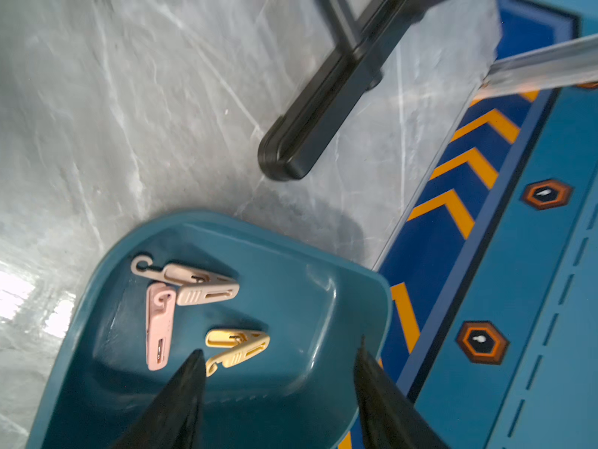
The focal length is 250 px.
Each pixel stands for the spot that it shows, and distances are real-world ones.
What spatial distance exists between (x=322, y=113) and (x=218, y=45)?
0.089 meters

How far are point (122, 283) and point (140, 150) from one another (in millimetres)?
86

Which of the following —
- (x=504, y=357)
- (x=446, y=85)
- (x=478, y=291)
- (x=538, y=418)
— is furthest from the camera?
(x=446, y=85)

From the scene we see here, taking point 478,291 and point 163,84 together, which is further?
point 478,291

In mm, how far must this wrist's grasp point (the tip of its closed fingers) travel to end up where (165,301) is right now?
94

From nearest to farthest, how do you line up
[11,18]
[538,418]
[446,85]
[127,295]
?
1. [11,18]
2. [127,295]
3. [538,418]
4. [446,85]

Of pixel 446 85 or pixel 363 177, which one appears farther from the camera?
pixel 446 85

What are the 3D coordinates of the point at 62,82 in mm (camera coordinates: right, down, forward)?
(-134, -75, 131)

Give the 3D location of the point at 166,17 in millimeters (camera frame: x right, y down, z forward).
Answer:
(-86, -125, 154)

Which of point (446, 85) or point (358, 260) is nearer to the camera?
point (358, 260)

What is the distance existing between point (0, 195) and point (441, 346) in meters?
0.419

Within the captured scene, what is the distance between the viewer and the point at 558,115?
389 millimetres

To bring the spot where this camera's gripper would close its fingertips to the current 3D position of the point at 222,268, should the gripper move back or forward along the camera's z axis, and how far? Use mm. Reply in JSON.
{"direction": "forward", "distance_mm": 112}

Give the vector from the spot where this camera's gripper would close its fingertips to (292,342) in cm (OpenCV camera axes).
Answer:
(-0.1, 6.9, 17.4)

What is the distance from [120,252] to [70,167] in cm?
7.8

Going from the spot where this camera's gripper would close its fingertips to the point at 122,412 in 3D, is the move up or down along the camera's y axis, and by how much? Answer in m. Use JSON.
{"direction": "down", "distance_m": 0.075}

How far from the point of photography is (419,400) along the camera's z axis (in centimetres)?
30.8

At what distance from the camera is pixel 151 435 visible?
0.190 ft

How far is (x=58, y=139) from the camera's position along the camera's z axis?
13.5cm

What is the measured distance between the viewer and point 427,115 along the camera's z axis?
13.54 inches

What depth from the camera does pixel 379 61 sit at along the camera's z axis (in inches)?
8.62

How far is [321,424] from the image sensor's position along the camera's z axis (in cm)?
25.0

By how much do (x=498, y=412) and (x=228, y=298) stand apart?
0.947ft

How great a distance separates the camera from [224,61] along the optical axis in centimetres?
18.0

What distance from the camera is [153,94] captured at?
0.517ft

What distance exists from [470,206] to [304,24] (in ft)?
1.111

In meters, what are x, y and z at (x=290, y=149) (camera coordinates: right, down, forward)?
(-0.007, -0.054, 0.191)
